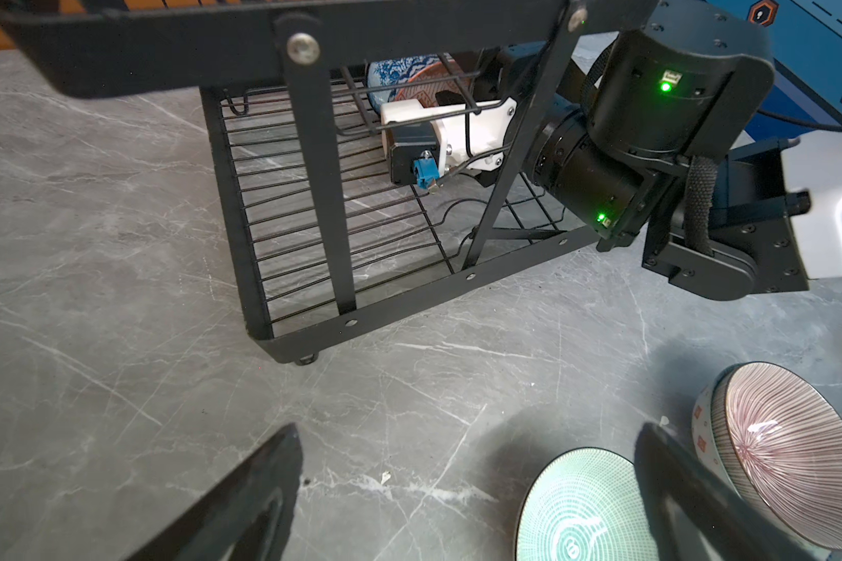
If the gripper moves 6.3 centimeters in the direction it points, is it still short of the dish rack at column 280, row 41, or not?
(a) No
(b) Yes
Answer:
(a) No
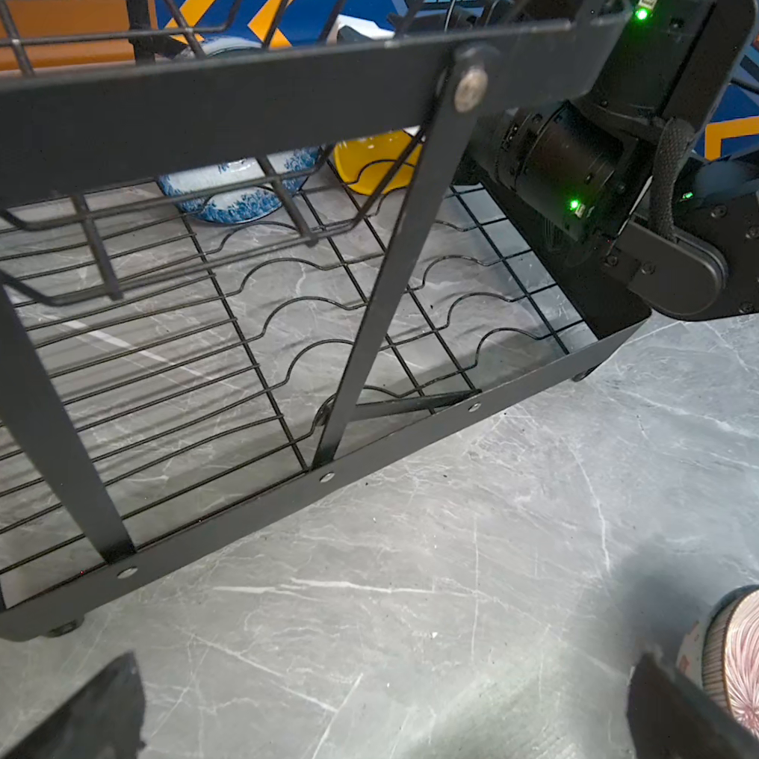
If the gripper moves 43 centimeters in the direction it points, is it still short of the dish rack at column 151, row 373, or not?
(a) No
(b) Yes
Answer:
(a) No
